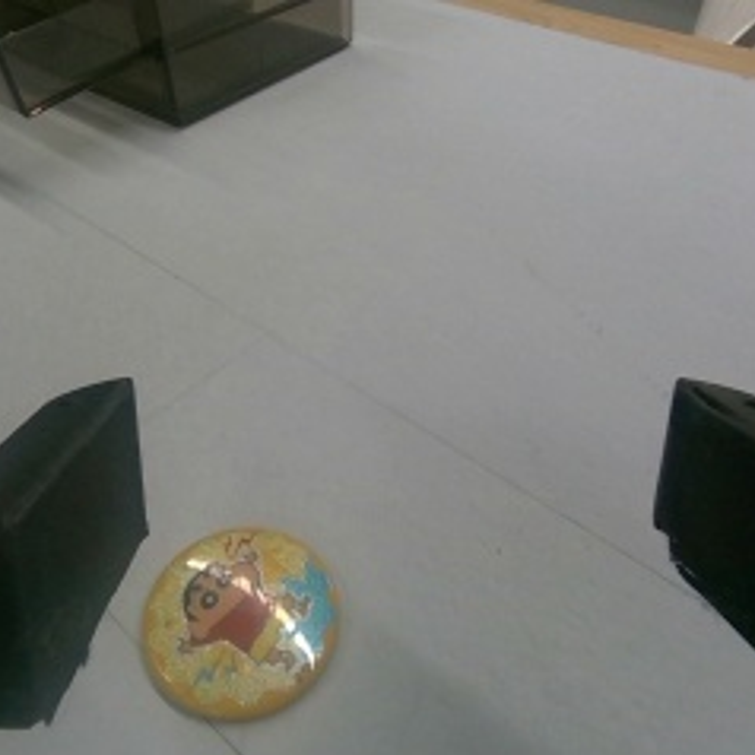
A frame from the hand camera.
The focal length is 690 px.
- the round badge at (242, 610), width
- 0.043 m
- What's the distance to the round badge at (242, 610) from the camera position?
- 0.155 m
